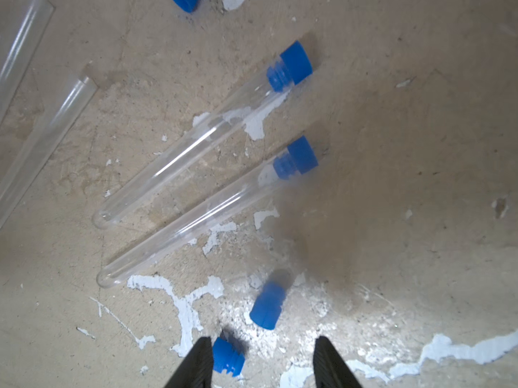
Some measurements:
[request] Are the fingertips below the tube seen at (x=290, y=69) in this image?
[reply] Yes
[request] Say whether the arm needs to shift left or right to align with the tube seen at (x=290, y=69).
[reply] Right
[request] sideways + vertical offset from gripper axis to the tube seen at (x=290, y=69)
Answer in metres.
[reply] 0.013 metres to the right, then 0.094 metres up
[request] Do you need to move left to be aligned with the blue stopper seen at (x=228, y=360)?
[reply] Yes
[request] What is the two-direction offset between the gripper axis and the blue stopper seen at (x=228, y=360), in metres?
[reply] 0.020 metres to the left, then 0.047 metres down
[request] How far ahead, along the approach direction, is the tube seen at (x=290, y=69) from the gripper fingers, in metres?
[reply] Roughly 0.072 metres
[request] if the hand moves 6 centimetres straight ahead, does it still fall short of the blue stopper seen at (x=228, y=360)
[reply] No
